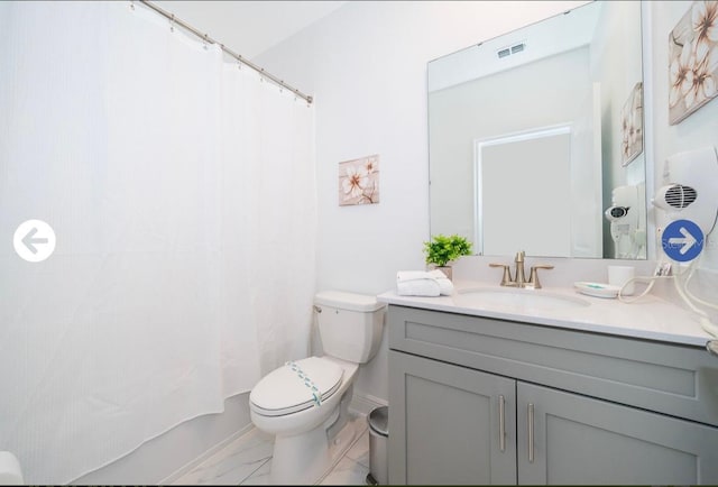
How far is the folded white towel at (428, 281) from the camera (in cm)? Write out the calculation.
Opposite edges: (396, 283), (453, 283)
True size ≈ 21.6 cm
Apparent size = 453 − 396 = 57 px
Focal length ≈ 290 px
Depth = focal length × true size / apparent size = 290 × 21.6 / 57 = 109.9 cm
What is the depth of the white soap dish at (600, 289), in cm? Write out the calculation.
Opposite edges: (573, 287), (619, 292)
True size ≈ 16.4 cm
Apparent size = √((619 − 573)² + (292 − 287)²) = 46 px
Depth = focal length × true size / apparent size = 290 × 16.4 / 46 = 103.4 cm
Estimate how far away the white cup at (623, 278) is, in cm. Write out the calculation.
Opposite edges: (623, 265), (623, 295)
True size ≈ 10.7 cm
Apparent size = 295 − 265 = 30 px
Depth = focal length × true size / apparent size = 290 × 10.7 / 30 = 103.4 cm
